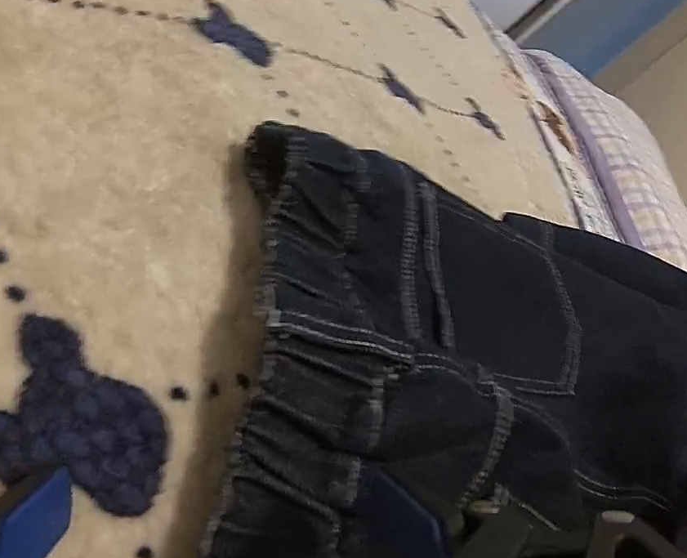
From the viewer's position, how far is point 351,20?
0.550 metres

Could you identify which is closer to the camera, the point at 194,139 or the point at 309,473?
the point at 309,473

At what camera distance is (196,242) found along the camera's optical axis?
227mm

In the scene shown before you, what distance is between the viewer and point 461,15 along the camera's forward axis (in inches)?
40.75

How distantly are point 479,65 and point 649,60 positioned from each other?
203.4 centimetres

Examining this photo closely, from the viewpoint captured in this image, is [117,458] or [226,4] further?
[226,4]

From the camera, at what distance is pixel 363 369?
0.671 ft

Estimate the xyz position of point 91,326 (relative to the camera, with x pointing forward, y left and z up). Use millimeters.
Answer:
(174, 76, -14)

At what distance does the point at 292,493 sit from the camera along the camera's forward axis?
0.553ft

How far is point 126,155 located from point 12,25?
86mm

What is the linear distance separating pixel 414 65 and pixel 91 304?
1.697ft

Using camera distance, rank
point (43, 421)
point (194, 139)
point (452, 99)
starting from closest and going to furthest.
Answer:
point (43, 421) < point (194, 139) < point (452, 99)

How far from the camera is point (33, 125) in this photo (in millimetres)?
202

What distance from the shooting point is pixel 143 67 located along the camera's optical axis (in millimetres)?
269

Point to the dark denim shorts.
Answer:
(456, 344)

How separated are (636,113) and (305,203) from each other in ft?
8.277

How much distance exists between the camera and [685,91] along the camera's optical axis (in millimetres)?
2133

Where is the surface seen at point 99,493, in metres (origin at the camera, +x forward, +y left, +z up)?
(0.146, 0.064, -0.057)
